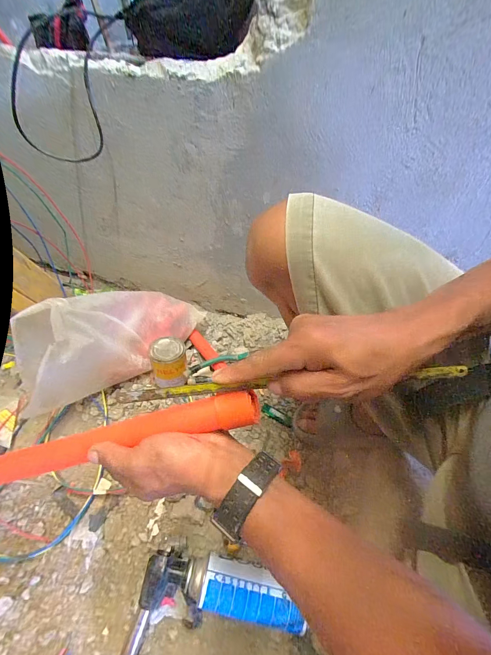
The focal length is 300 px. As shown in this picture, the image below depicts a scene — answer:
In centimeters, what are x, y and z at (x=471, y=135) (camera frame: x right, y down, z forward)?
(31.0, -26.4, 42.1)

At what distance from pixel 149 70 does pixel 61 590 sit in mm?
877

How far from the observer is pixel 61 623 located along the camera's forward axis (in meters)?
0.420

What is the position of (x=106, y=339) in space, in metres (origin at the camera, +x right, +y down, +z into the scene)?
(-0.300, 0.026, 0.627)

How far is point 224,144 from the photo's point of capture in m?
0.548

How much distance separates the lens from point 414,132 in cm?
44.0

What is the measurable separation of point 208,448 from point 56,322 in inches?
16.46

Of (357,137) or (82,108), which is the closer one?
(357,137)

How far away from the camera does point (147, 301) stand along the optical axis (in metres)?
0.714

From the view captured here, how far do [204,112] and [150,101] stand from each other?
10.7 cm

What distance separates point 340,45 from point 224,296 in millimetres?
527

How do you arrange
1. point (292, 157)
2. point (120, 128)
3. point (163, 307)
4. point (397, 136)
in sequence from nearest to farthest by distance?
point (397, 136) → point (292, 157) → point (120, 128) → point (163, 307)

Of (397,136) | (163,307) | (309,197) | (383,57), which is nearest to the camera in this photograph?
(309,197)

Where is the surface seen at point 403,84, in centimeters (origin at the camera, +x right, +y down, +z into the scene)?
(21.5, -33.0, 41.5)

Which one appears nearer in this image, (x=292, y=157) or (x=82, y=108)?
(x=292, y=157)

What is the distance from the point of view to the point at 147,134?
58.9 cm

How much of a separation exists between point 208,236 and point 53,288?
463mm

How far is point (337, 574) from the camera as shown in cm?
19.9

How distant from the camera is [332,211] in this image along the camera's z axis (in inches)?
12.21

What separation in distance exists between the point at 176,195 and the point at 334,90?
0.355 meters

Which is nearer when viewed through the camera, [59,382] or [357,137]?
[357,137]

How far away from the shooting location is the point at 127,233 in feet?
2.594

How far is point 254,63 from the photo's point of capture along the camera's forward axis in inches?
18.48
